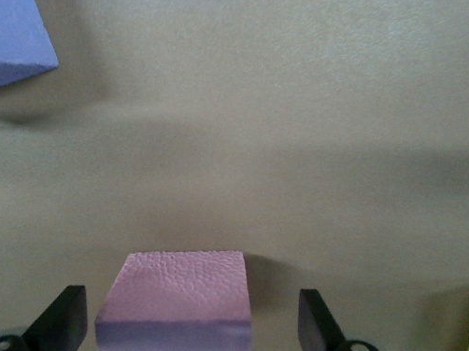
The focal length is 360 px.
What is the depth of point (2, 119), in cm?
17.6
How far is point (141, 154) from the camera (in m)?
0.18
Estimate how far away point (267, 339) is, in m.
0.20
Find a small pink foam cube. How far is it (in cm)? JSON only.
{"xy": [176, 315], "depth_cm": 13.0}
